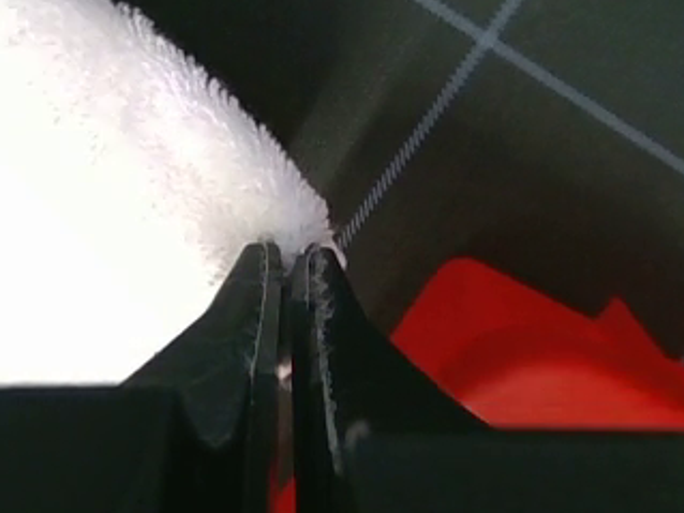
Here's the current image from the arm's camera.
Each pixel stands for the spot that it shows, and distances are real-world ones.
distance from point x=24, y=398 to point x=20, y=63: 0.14 m
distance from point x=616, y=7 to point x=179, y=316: 0.12 m
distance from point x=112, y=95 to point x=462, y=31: 0.09 m
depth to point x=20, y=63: 0.15 m
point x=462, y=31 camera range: 0.20 m
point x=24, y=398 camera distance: 0.03 m
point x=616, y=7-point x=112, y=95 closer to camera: Point x=112, y=95
